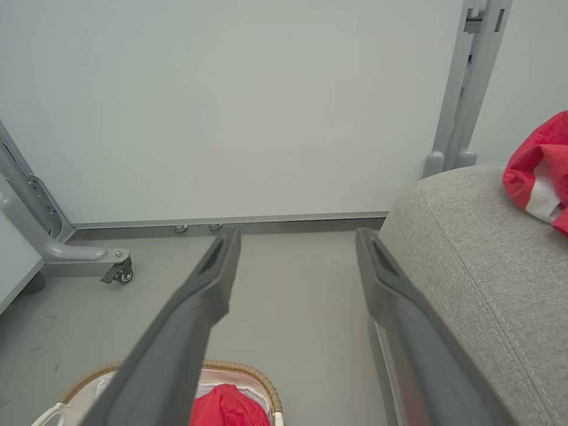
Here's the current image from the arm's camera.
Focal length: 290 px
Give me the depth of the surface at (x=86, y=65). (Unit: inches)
Depth: 21.1 inches.
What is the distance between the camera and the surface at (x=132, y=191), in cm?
Roughly 71.0 centimeters.
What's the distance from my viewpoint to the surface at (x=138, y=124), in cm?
I'd estimate 60.5 centimeters.
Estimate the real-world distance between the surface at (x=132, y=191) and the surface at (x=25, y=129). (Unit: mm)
Roughly 255 millimeters.
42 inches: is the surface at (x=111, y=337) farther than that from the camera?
no
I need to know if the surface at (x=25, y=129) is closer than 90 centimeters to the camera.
yes
